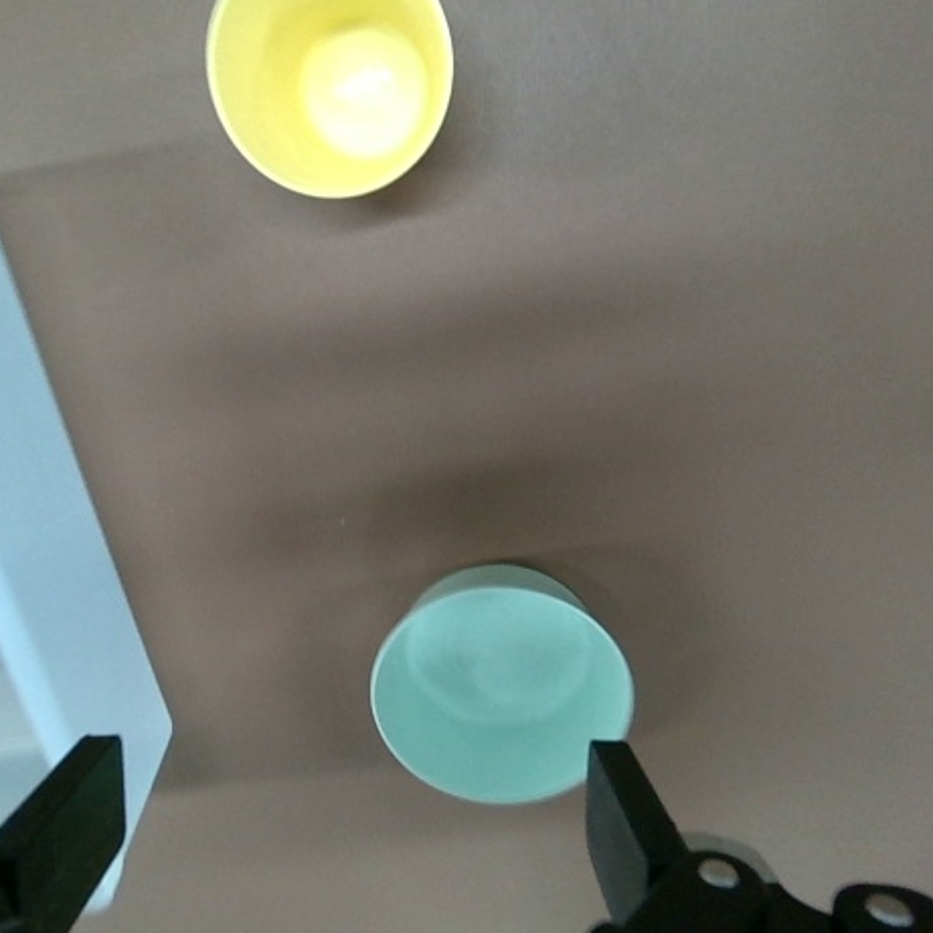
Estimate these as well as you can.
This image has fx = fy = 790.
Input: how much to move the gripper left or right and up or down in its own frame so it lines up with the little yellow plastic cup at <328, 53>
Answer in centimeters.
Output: 2.1 cm left, 20.4 cm up.
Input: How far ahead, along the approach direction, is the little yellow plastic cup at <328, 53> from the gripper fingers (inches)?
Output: 6.1 in.
